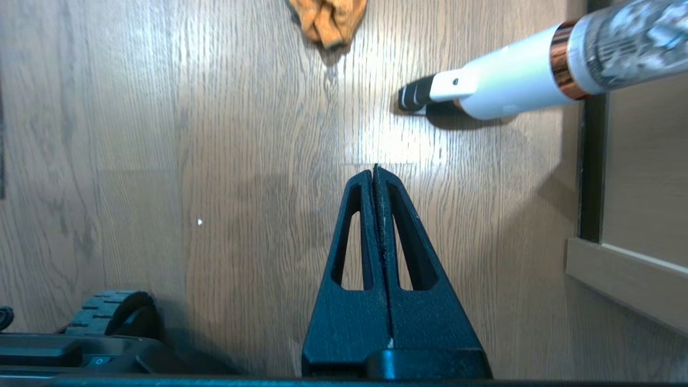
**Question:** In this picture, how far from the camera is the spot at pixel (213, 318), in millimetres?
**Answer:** About 553 millimetres.

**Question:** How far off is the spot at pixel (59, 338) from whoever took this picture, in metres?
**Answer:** Roughly 0.359 metres.

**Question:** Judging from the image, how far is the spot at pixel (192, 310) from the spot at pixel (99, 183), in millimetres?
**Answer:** About 249 millimetres.

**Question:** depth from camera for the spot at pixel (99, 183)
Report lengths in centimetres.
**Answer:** It's about 53.9 centimetres away.

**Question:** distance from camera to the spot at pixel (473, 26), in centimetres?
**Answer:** Around 52.9 centimetres.

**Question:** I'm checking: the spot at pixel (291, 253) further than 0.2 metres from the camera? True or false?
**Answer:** true

